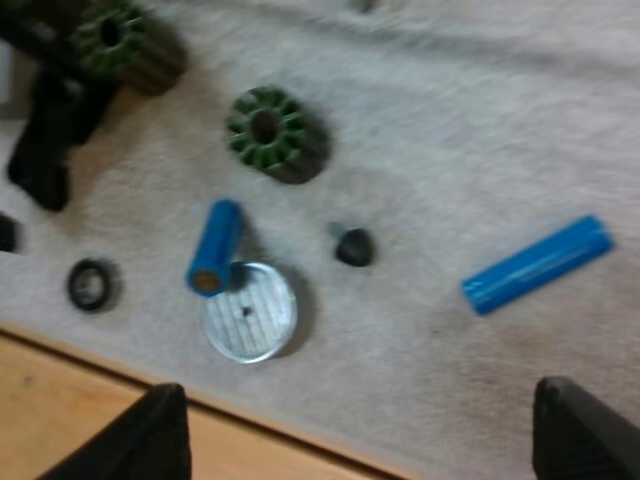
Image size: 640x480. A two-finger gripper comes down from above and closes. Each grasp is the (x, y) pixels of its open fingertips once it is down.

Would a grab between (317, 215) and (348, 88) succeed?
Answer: No

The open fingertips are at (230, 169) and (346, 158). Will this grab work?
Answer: Yes

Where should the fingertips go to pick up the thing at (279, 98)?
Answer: [[256, 194], [318, 88]]

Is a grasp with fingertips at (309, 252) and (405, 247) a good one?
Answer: Yes

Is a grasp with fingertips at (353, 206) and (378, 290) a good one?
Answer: Yes

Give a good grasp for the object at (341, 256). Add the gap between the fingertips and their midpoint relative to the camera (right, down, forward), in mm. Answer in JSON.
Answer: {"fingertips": [[348, 288], [366, 208]], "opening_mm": 40, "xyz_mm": [14, 0, 294]}

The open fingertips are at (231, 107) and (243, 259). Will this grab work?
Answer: No

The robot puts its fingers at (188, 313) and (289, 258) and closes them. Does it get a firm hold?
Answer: Yes

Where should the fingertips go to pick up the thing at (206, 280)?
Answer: [[181, 278], [274, 235]]

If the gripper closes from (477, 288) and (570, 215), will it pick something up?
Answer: No

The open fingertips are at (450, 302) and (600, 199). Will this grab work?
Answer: Yes

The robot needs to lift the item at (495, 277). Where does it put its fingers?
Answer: [[511, 227], [558, 307]]

